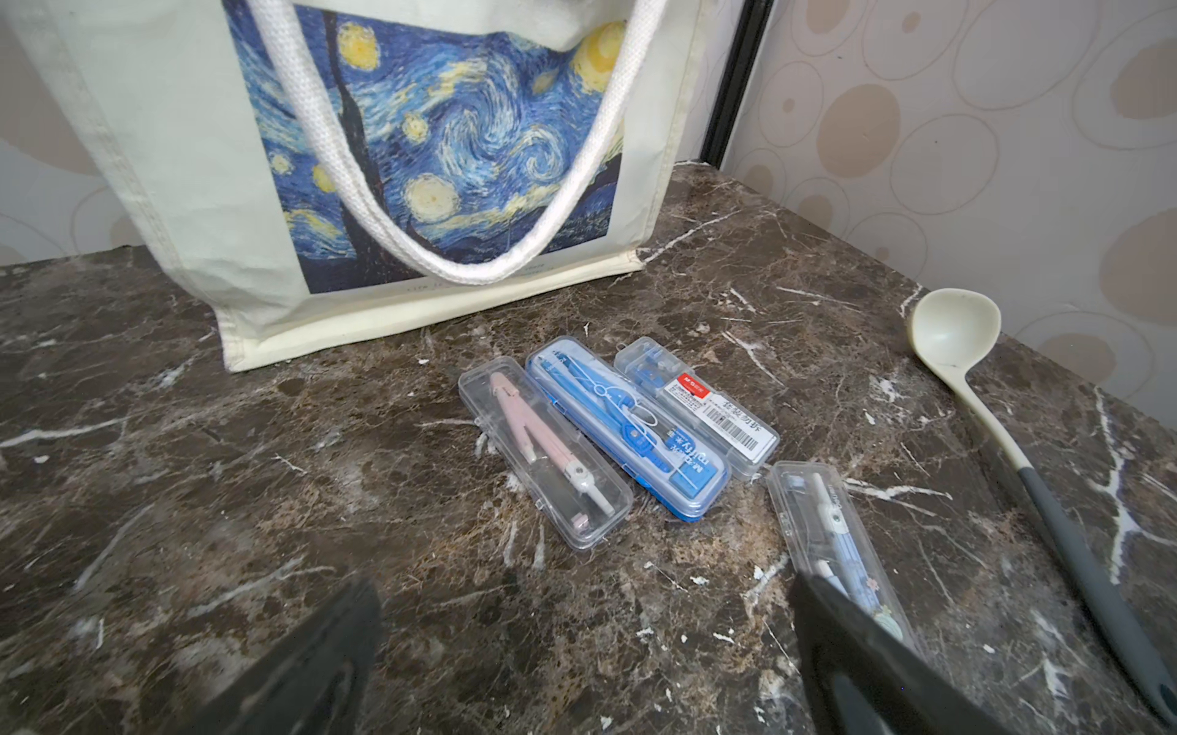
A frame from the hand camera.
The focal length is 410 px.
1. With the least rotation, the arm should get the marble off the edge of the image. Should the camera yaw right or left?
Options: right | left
right
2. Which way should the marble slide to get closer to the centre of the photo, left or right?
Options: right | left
right
